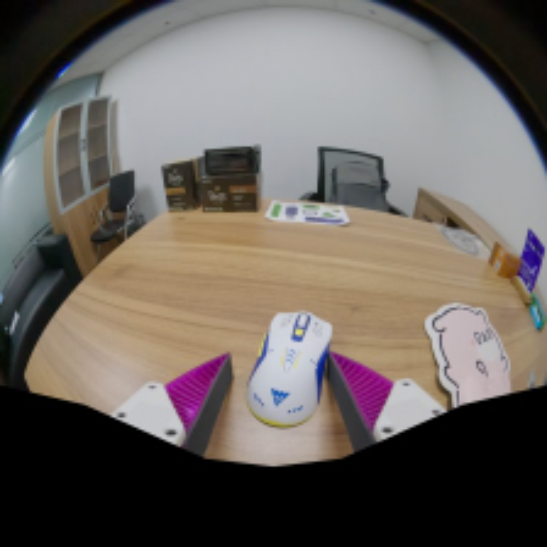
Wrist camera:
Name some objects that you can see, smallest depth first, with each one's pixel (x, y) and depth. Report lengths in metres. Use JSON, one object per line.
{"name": "white computer mouse", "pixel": [284, 384], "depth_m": 0.143}
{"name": "dark brown box", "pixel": [238, 191], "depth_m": 0.498}
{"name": "dark brown box", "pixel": [179, 177], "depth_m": 0.499}
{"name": "white printed paper", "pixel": [277, 211], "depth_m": 0.530}
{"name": "black chair", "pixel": [355, 179], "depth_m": 1.057}
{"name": "black chair", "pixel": [120, 186], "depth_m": 1.523}

